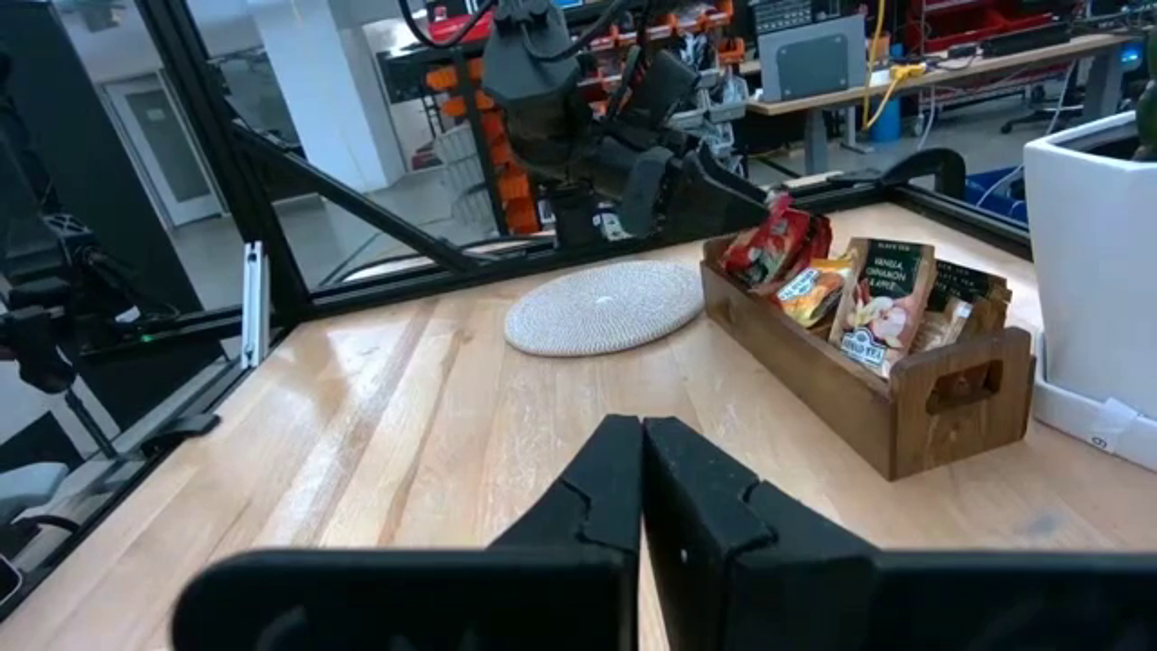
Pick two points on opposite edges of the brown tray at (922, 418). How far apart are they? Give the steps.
Actual size ~ 20.5 cm
Opposite edges: (727, 332), (1026, 426)
Apparent size = sqrt((1026 - 727)**2 + (426 - 332)**2) = 313 px
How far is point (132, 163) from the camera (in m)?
2.564
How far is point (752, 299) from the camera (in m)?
0.413
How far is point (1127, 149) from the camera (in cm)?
27.5
